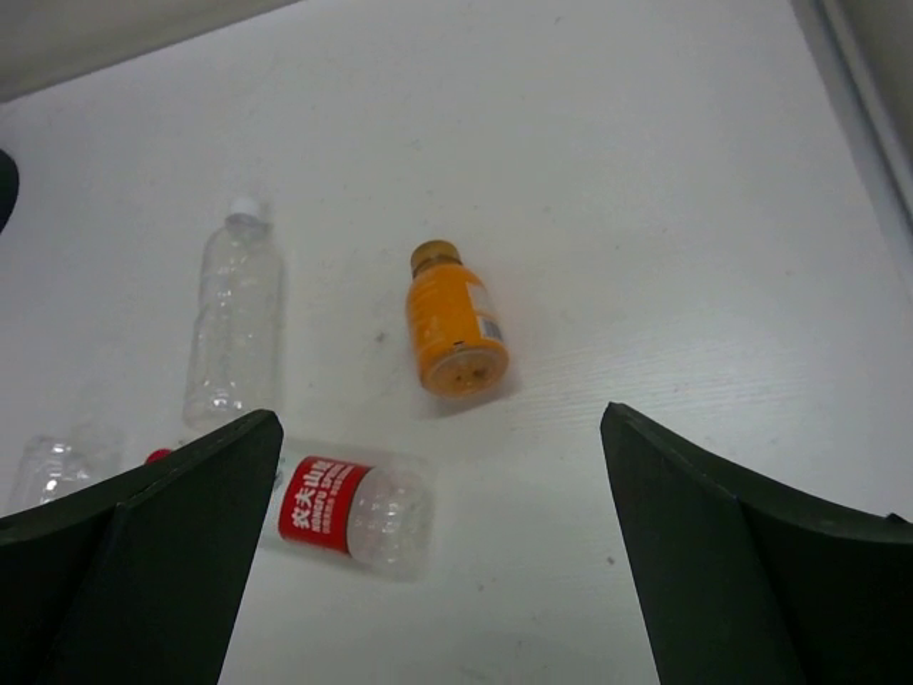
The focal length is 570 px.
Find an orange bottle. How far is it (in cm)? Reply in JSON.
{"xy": [454, 328], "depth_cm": 36.1}
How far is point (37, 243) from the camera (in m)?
0.619
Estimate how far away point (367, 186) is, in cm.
51.1
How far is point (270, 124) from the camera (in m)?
0.573
